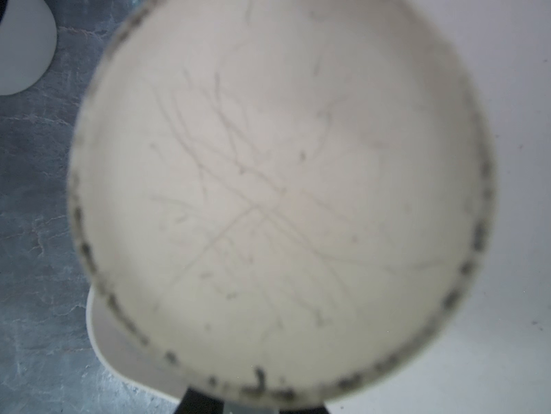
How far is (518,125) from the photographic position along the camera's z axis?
0.140 meters

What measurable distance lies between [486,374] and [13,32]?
30.0 centimetres

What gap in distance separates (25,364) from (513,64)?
0.320 meters

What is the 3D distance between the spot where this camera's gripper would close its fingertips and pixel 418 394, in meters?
0.101

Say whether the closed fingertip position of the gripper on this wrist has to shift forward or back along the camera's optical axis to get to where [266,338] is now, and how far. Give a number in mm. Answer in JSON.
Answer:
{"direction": "back", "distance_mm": 41}

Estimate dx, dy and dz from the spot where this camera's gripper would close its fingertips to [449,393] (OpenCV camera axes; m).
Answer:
(0.101, 0.040, 0.037)

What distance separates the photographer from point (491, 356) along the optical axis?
0.133 metres

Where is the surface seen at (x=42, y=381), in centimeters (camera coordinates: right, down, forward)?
(-13.7, 9.6, 12.1)

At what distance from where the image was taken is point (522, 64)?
5.56 inches

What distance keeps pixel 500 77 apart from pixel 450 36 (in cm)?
3.4

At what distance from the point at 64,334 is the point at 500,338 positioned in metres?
0.240

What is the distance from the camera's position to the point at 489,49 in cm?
14.1

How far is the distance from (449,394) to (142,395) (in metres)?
0.165

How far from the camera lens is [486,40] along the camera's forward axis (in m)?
0.141

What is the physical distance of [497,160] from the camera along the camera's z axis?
0.454ft

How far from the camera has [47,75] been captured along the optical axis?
131mm

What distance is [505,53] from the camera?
14.1 centimetres

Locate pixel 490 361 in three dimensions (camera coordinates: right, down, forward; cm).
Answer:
(11.0, 7.4, 13.3)

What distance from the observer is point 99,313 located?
114 millimetres

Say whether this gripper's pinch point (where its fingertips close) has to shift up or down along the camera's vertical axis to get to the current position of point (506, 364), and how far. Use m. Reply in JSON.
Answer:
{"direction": "down", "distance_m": 0.025}

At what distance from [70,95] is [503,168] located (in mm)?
255

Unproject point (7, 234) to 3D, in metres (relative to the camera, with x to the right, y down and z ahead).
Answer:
(-0.165, 0.016, 0.124)
